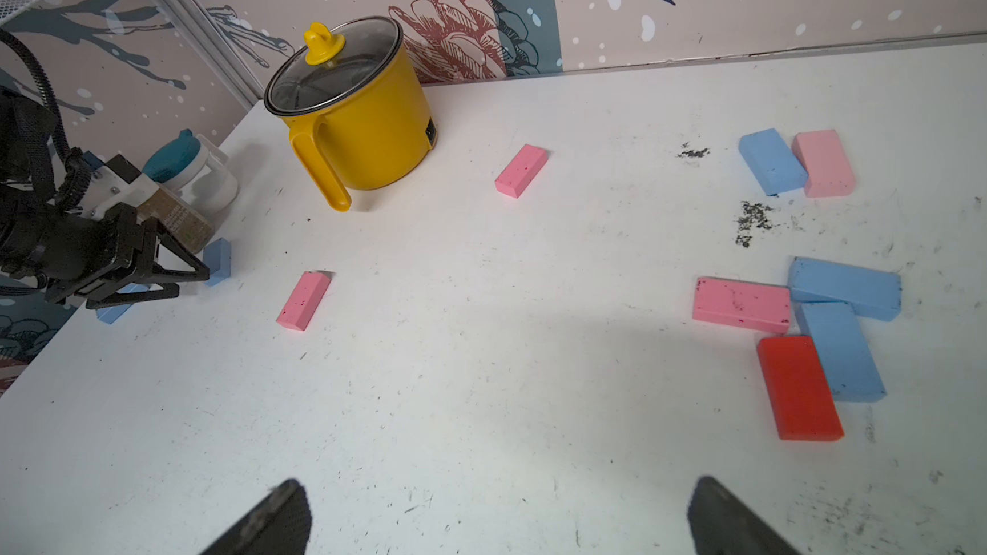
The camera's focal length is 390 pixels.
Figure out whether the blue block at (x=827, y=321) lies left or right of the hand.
Right
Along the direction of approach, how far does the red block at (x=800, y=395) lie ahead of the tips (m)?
0.127 m
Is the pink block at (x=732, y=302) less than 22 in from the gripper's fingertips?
Yes
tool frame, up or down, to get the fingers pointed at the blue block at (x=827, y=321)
Down
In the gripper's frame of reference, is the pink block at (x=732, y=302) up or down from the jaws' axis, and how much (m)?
0.054 m down
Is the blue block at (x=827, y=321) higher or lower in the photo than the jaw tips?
Higher
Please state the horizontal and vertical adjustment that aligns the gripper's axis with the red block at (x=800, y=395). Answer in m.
0.190 m right, 0.083 m down
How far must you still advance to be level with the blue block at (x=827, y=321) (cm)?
16.0 cm
